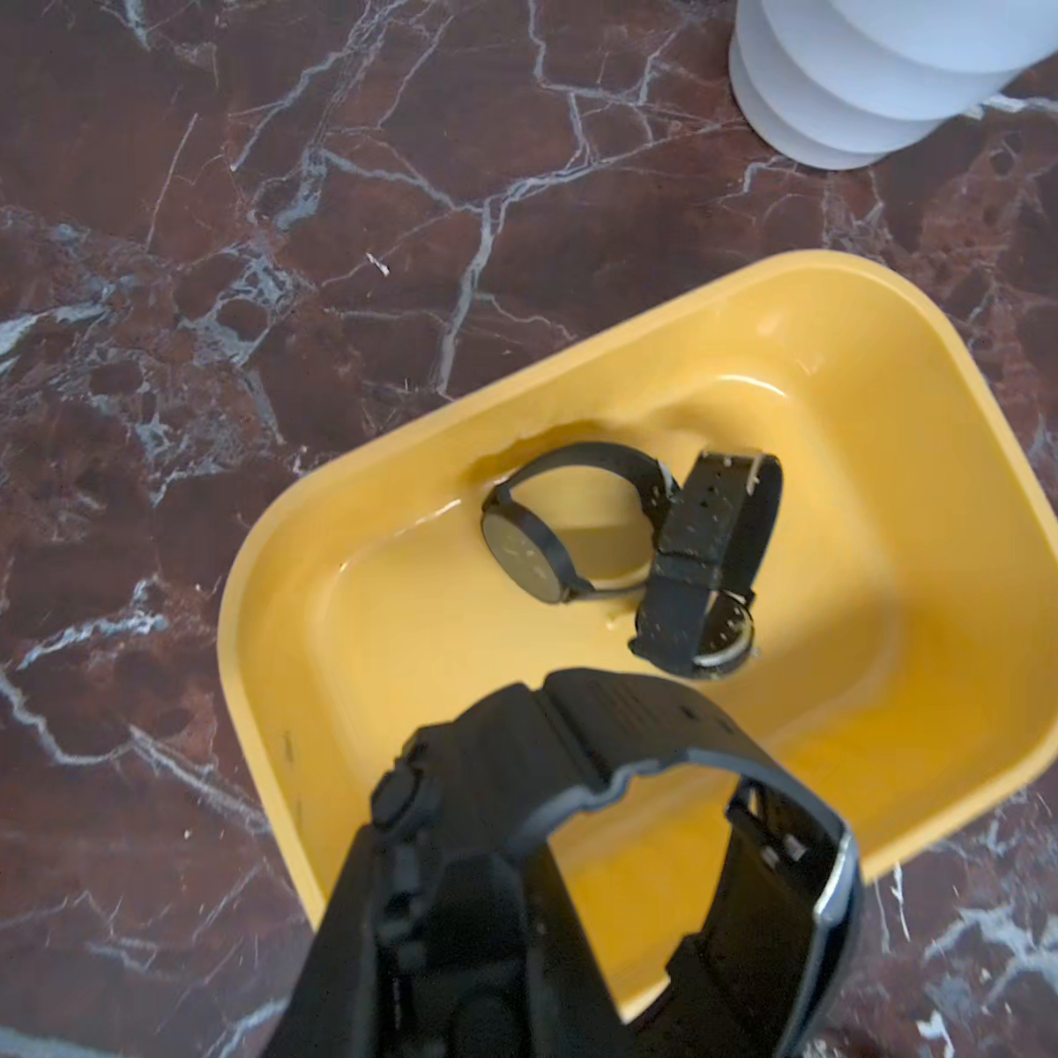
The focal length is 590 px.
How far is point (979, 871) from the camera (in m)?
0.23
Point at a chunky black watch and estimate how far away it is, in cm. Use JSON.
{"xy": [451, 964], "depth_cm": 6.6}
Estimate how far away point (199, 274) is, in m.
0.24
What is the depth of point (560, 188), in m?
0.26
